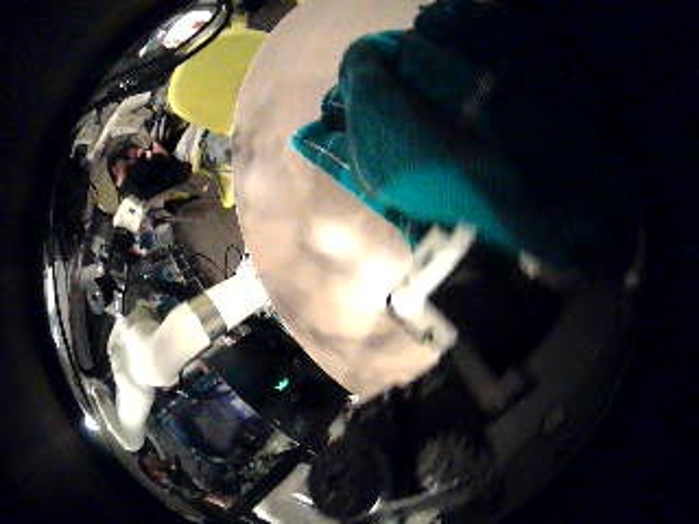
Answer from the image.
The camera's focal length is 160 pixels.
What's the distance between point <232, 223> and point <295, 212>?
A) 3216 millimetres B) 1015 millimetres C) 5725 millimetres D) 1806 millimetres
Answer:
D) 1806 millimetres
Compute the depth of point <232, 223> in camera coordinates.
A) 2638 millimetres B) 1527 millimetres
Answer:
B) 1527 millimetres
How far away from the viewer does point <295, 212> sit?
A) 309 millimetres B) 165 millimetres
Answer:
B) 165 millimetres
Say the depth of point <269, 311>.
A) 183 millimetres B) 375 millimetres
Answer:
B) 375 millimetres
Okay, point <322, 121> versus point <245, 387>: which one's closer to the camera?
A) point <322, 121> B) point <245, 387>
Answer:
A) point <322, 121>
What distance is point <339, 197> from the camera at?
A) 137 millimetres B) 235 millimetres C) 80 millimetres D) 401 millimetres
Answer:
A) 137 millimetres
Find out if point <278, 212> is farther than 70 millimetres from the camera
A) No B) Yes
Answer:
B) Yes
